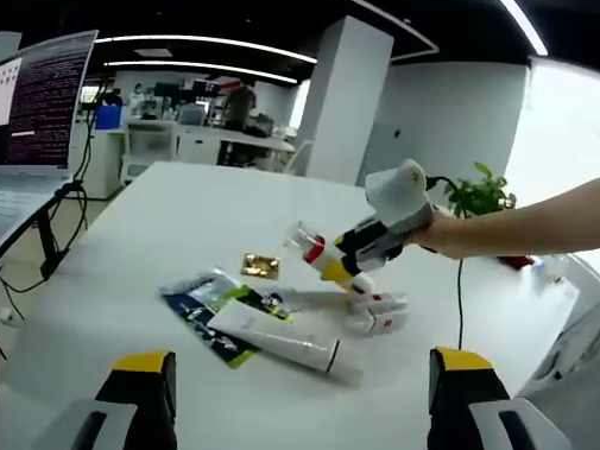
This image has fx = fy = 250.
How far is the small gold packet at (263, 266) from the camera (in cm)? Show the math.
Real size ≈ 6.4 cm
Opposite edges: (242, 263), (278, 269)
Apparent size = sqrt((278 - 242)^2 + (269 - 263)^2) = 36 px
Depth = focal length * real size / apparent size = 250 * 6.4 / 36 = 44.4 cm
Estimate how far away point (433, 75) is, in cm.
262.5
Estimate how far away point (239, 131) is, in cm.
323.3
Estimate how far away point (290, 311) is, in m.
0.357
